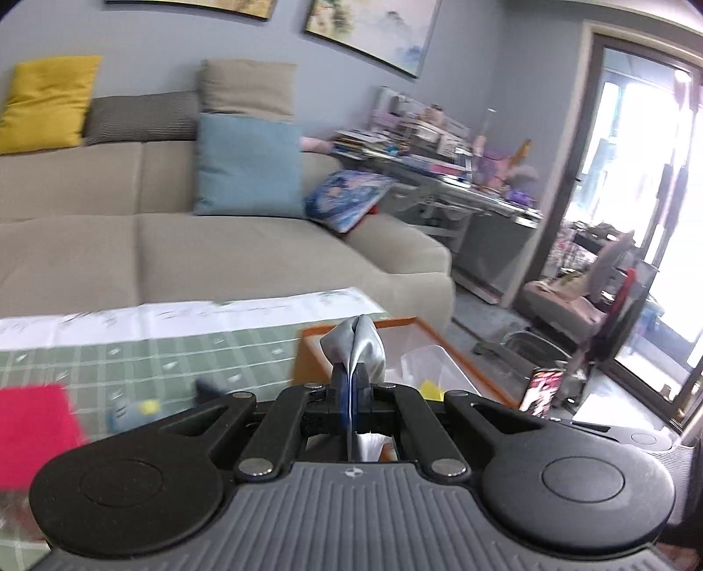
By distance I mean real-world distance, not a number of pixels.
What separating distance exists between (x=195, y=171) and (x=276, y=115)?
458 millimetres

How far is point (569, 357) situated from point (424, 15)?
2.131 meters

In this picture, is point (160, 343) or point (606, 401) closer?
point (160, 343)

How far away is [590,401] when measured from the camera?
4.176ft

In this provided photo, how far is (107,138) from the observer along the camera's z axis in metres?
0.871

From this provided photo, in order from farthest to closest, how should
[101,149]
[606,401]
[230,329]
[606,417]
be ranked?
[606,401]
[606,417]
[101,149]
[230,329]

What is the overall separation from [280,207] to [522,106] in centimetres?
190.4

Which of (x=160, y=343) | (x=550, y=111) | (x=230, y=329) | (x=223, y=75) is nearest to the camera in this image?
(x=160, y=343)

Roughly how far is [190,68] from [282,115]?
49.2 cm

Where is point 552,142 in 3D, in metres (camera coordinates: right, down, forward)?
(1.344, -1.002, 1.715)

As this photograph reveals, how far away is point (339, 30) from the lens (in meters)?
1.265

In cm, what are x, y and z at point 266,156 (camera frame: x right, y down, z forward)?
(-32.8, -52.7, 116.2)

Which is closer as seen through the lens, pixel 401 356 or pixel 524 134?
pixel 401 356

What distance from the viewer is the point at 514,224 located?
2015 mm

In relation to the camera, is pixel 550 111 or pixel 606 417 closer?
pixel 606 417

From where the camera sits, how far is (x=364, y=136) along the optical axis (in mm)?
1498

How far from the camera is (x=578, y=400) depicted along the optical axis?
1192mm

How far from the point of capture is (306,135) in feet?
5.015

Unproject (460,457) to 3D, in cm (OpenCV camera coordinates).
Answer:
(2.3, 3.5, 6.0)

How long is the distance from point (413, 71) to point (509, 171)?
92.1cm

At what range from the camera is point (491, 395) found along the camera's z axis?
0.400 m

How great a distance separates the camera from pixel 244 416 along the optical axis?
0.268ft

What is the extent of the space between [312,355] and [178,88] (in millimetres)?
1364
